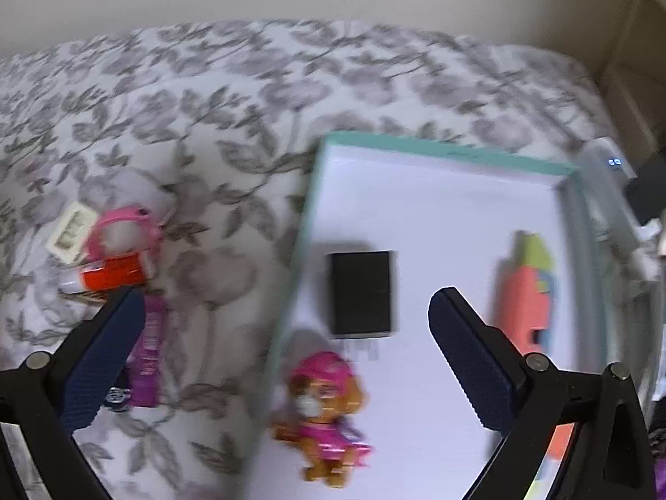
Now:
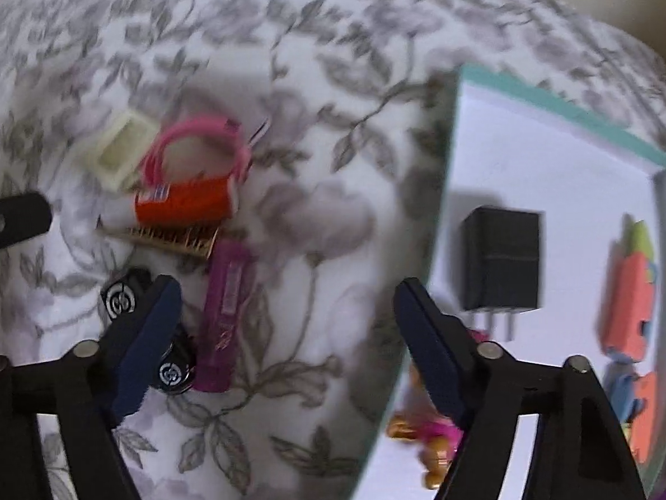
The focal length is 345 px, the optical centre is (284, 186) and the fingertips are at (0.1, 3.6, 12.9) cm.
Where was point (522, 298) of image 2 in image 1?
[376, 325]
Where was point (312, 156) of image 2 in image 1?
[210, 227]
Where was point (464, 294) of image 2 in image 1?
[330, 325]
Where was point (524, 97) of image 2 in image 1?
[392, 148]
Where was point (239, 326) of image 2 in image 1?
[161, 359]
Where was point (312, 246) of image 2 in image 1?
[208, 297]
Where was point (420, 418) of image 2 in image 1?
[295, 424]
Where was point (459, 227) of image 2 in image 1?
[324, 271]
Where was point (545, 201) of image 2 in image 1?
[417, 235]
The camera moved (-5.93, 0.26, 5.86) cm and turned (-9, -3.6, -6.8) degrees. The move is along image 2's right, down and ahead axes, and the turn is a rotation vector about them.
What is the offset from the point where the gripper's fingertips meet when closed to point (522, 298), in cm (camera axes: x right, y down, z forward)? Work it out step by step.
Match in image 1: (376, 325)
Lens distortion: too large to triangulate
Estimated depth ~ 13.0 cm
Right of the camera ~ 11.4 cm
Down from the camera ~ 5.3 cm
From the fingertips = (right, down, depth) - fingertips = (11.4, 5.3, 13.0) - (0.1, 3.6, 12.9) = (11.3, 1.7, 0.1) cm
Between the fingers? no
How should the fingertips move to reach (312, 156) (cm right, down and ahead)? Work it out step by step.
Match in image 1: (210, 227)
Lens distortion: small
Corrected for the turn = (210, 227) rotated by (9, 3.6, 6.8) degrees = (232, 165)
Disparity in x = 232 - 312 = -80 px
Pixels from centre = 232 - 284 = -52 px
Depth = (focal length * move right - pixels from centre * move ahead) / disparity = (345 * (-5.93) - (-52) * 5.86) / (-80) = (-2045.85 - (-304.72)) / (-80) = -1741.13 / (-80) = 21.8 cm
Right of the camera = (x - centre x) * depth / focal length = (312 - 284) * 21.8 / 345 = 1.8 cm
Down from the camera = (y - centre y) * depth / focal length = (156 - 186) * 21.8 / 345 = -1.9 cm
From the fingertips = (right, down, depth) - fingertips = (1.8, -1.9, 21.8) - (0.1, 3.6, 12.9) = (1.7, -5.5, 8.9) cm
Between the fingers? no
